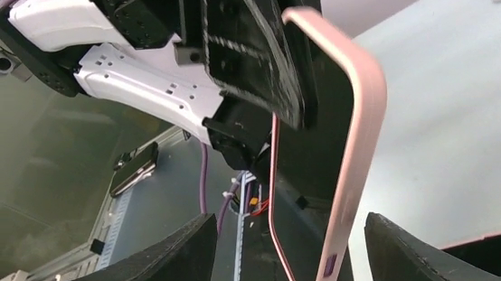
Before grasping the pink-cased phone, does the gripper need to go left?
no
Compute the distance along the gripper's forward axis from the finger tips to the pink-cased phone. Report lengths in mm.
14 mm
